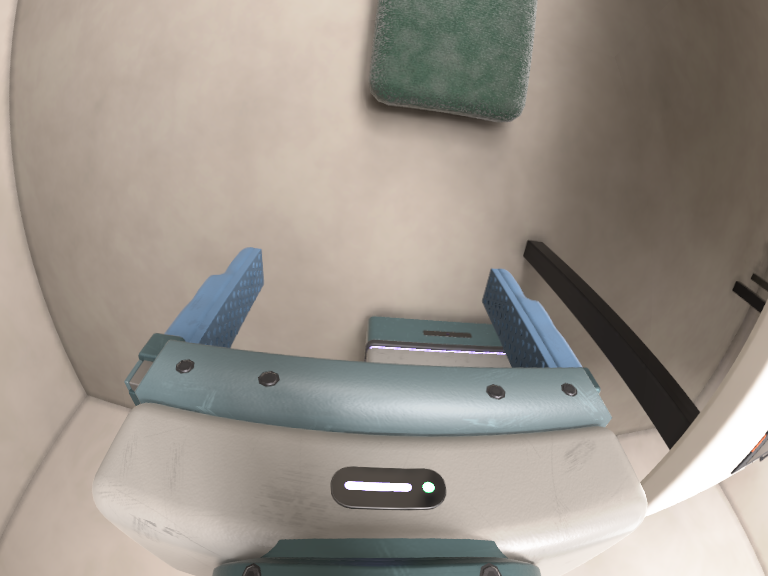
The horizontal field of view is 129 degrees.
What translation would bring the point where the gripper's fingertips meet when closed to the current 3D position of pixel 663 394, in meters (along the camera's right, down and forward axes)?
(0.418, 0.164, 0.205)

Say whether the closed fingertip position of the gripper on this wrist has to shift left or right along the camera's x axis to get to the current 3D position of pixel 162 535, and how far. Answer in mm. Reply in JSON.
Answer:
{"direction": "left", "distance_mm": 32}

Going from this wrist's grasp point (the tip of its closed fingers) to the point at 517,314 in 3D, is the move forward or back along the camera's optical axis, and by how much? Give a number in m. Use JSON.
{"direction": "back", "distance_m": 0.035}

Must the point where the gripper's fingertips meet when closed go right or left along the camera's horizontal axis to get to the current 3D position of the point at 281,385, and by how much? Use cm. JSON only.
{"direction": "left", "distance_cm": 1.8}

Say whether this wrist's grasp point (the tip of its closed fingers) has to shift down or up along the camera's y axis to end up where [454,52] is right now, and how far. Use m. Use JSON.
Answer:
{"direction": "up", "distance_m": 0.465}

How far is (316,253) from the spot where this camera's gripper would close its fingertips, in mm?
781

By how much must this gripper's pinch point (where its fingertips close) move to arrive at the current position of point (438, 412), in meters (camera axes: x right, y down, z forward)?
(0.015, 0.032, -0.098)

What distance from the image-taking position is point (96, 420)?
114.4 cm

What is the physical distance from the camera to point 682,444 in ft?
0.89

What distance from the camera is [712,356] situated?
1204 mm

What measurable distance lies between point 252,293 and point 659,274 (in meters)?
1.34

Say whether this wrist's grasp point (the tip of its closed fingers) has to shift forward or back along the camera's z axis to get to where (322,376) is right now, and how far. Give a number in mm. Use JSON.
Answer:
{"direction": "back", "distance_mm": 92}

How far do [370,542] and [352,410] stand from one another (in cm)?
2.9

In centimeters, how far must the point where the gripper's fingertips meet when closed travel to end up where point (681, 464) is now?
44.0

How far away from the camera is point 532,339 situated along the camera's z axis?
0.11 meters

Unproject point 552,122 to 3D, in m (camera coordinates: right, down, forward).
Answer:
(0.441, -0.433, 0.745)

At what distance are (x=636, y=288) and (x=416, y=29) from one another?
1082 millimetres

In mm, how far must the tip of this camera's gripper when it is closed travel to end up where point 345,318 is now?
870

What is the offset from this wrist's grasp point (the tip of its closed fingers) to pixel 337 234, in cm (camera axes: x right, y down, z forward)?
(-12.0, -13.6, 73.0)

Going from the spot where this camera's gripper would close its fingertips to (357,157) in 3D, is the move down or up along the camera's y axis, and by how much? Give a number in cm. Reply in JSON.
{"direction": "up", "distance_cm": 31.5}
